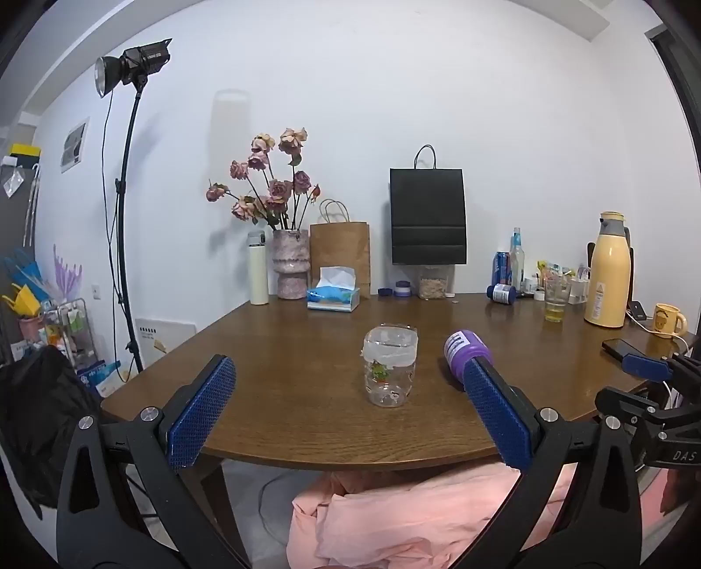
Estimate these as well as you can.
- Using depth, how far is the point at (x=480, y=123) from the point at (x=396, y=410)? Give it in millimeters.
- ~1091 millimeters
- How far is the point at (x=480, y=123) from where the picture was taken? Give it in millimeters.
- ~871 millimeters
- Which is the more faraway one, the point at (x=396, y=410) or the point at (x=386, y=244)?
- the point at (x=386, y=244)
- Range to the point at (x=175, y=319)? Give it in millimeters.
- ~1053 millimeters
